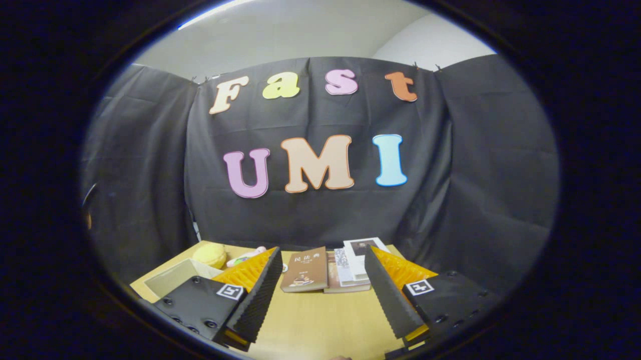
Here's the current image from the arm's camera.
- Give me the direct distance from the yellow round toy located at (210, 254) to the brown book located at (305, 270). Measure in cm. Tell me briefly.
- 43.5 cm
- Please give distance of the spot at (430, 122) from the spot at (404, 219). Measure in cm. Tell me briefly.
- 68.0 cm
- ok so the yellow round toy located at (210, 254) and the spot at (294, 288), which one is further away from the camera in this shot
Answer in a sentence.
- The yellow round toy located at (210, 254) is further away.
- Identify whichever of the brown book located at (305, 270) and the spot at (203, 116) lies farther from the camera. Answer in a sentence.
- It's the spot at (203, 116).
- Please tell me the depth of the spot at (404, 219) as seen from the camera. Measure in cm. Tell me briefly.
- 84.0 cm from the camera.
- Looking at this photo, what's the depth of the spot at (430, 122)? Measure in cm. Tell me briefly.
- Around 77.4 cm.
- In the actual world, the spot at (433, 253) is how far from the spot at (353, 115)? Measure in cm. Tell me briefly.
- approx 108.0 cm
